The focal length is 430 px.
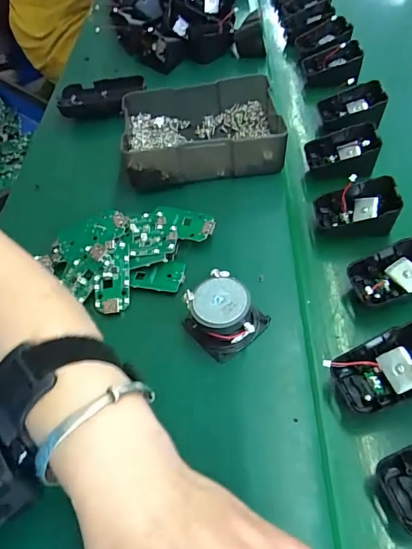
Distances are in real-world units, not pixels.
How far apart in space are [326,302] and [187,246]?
0.13 meters

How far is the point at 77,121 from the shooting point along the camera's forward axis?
21.41 inches

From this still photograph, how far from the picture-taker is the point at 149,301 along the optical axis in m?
0.36

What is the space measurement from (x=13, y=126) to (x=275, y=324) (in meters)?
0.91

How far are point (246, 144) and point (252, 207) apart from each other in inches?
2.35

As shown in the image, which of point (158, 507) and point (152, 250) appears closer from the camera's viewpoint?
point (158, 507)

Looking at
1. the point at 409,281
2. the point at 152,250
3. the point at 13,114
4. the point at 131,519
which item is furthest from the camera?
the point at 13,114

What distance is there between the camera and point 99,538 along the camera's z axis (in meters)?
0.17

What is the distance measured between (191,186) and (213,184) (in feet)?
0.07

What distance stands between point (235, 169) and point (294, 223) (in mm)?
83

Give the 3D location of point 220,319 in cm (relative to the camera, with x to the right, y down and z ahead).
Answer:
(1.0, 3.2, 30.0)

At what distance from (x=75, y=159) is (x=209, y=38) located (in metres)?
0.24

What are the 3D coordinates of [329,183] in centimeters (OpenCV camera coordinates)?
(12.4, -9.1, 42.6)

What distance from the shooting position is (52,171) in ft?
2.00

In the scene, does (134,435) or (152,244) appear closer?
(134,435)

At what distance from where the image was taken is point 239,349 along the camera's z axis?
12.55 inches

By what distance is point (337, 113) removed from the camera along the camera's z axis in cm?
46.7

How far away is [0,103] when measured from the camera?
102.2cm

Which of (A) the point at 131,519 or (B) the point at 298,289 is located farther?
(B) the point at 298,289

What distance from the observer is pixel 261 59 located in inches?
22.84

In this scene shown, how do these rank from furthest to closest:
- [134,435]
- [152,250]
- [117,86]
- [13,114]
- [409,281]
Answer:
[13,114], [117,86], [152,250], [409,281], [134,435]

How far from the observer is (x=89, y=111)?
0.53 meters

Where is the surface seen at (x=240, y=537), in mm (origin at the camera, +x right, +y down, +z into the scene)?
(15, 114, 185)
